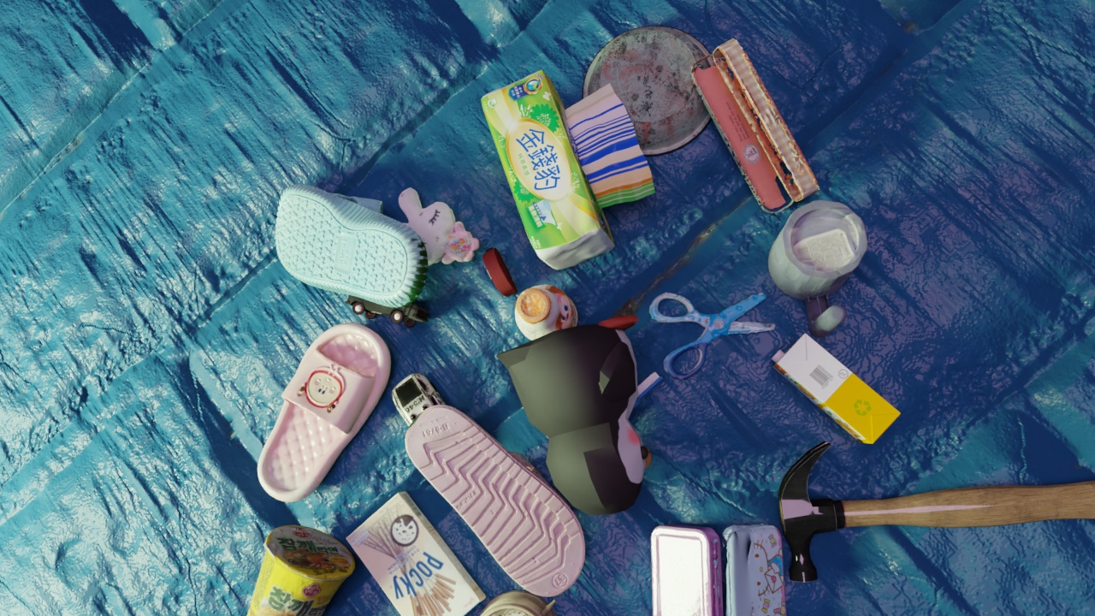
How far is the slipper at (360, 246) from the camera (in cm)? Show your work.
Edges: (275, 226), (427, 266)
Real size across the line of sight ≈ 18.0 cm
Size in pixels = √((427 - 275)² + (266 - 226)²) = 157 px
Focal length ≈ 780 px
Distance from the camera = focal length · real size / size in pixels = 780 · 18.0 / 157 = 89.4 cm
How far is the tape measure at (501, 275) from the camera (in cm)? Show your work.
Edges: (487, 249), (510, 296)
Real size across the line of sight ≈ 5.8 cm
Size in pixels = √((510 - 487)² + (296 - 249)²) = 52 px
Distance from the camera = focal length · real size / size in pixels = 780 · 5.8 / 52 = 87.0 cm
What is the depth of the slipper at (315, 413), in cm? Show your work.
Edges: (369, 329), (273, 497)
Real size across the line of sight ≈ 22.2 cm
Size in pixels = √((369 - 273)² + (497 - 329)²) = 193 px
Distance from the camera = focal length · real size / size in pixels = 780 · 22.2 / 193 = 89.7 cm
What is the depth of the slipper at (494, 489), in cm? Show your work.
Edges: (425, 409), (573, 583)
Real size across the line of sight ≈ 24.5 cm
Size in pixels = √((573 - 425)² + (583 - 409)²) = 228 px
Distance from the camera = focal length · real size / size in pixels = 780 · 24.5 / 228 = 83.8 cm
